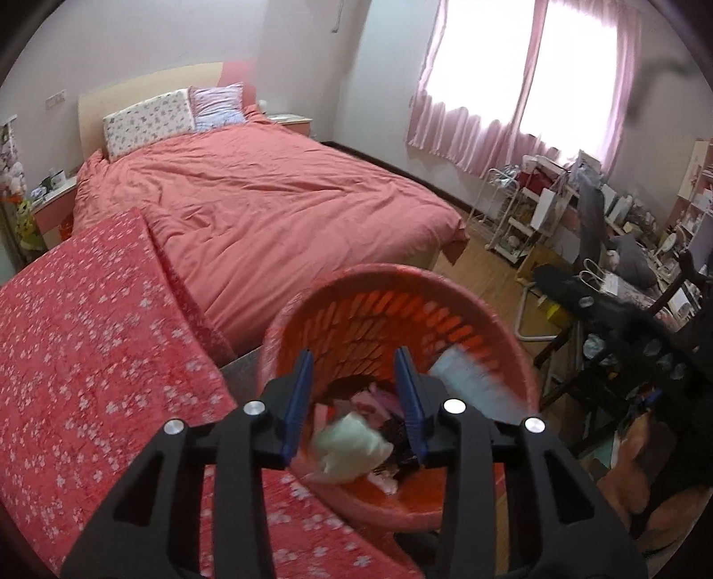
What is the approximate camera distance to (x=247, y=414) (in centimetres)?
6.9

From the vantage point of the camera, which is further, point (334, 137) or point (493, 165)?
point (334, 137)

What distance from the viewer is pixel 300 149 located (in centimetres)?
128.3

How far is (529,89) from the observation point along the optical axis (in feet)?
4.067

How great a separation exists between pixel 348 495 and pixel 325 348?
20.8cm

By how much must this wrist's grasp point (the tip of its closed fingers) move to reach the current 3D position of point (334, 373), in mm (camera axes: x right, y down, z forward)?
(-30, 89, 272)

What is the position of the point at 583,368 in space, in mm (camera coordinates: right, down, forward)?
(773, 259, 661)

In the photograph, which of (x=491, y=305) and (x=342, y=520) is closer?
(x=342, y=520)

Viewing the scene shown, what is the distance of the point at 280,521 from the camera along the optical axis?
11.6 cm

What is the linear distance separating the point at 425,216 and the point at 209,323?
0.791m

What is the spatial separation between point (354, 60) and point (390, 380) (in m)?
3.009

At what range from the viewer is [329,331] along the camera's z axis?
1.050ft

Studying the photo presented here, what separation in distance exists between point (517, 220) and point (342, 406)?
178.5 cm

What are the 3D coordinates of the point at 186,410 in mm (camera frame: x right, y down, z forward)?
(-117, 83, 152)

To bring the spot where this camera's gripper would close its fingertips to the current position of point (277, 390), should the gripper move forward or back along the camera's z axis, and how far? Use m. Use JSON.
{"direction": "back", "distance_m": 0.044}

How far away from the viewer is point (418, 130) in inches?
81.08

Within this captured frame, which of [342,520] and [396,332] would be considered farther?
[396,332]

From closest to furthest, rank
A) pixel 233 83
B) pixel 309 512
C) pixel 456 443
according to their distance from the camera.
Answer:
1. pixel 456 443
2. pixel 309 512
3. pixel 233 83

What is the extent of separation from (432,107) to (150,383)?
2474 mm

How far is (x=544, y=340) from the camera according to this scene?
1.096 m

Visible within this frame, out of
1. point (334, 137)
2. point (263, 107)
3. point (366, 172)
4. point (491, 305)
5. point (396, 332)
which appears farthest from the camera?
point (334, 137)

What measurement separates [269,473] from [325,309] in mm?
182

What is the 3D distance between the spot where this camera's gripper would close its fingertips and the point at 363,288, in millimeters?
184

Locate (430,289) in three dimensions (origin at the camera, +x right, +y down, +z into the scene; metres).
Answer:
(0.088, -0.002, 0.314)

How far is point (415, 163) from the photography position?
2.302 m

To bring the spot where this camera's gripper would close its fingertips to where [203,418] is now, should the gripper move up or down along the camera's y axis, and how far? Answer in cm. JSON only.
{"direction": "down", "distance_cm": 5.2}

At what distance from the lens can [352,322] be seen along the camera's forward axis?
341mm
